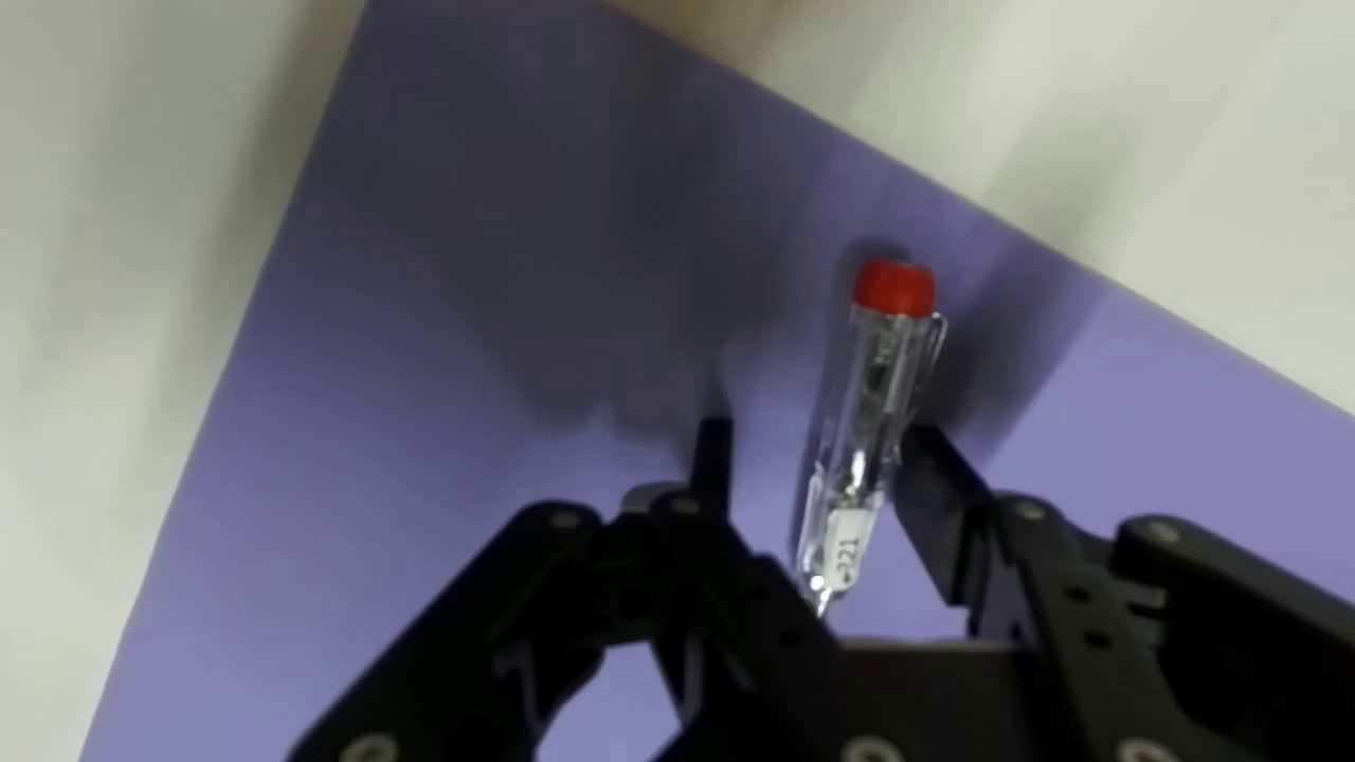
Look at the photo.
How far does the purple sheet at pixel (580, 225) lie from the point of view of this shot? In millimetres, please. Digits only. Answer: 155
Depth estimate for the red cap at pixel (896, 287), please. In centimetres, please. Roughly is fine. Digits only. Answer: 15
